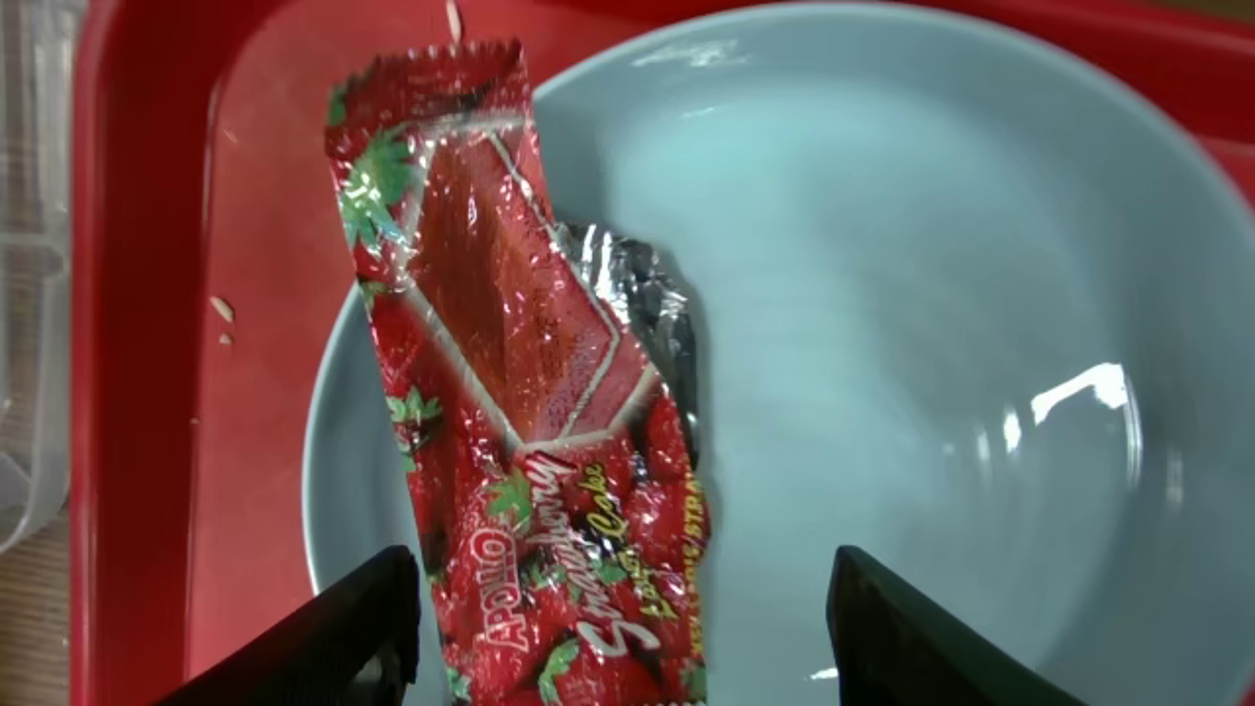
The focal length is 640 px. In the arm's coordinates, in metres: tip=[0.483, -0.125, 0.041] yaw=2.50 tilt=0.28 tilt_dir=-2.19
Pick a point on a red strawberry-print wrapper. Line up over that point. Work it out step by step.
Red strawberry-print wrapper: pixel (530, 306)
Spot straight below the gripper: (624, 502)
Offset right in the picture ≈ -0.017 m
Offset up in the picture ≈ 0.039 m
Picture right, in the arm's axes = (cos(yaw), sin(yaw)) = (cos(2.50), sin(2.50)) = (-0.801, 0.598)
Picture up, in the arm's axes = (-sin(yaw), cos(yaw)) = (-0.598, -0.801)
Move = offset right × picture right + offset up × picture up = -0.017 × (-0.801, 0.598) + 0.039 × (-0.598, -0.801) = (-0.010, -0.041) m
Target = tip + move = (0.483, -0.125) + (-0.010, -0.041) = (0.473, -0.166) m
Distance to move = √((-0.010)² + (-0.041)²) = 0.042 m
Lined up before the move (within 0.02 m)? 0.042 ≥ 0.02, so no
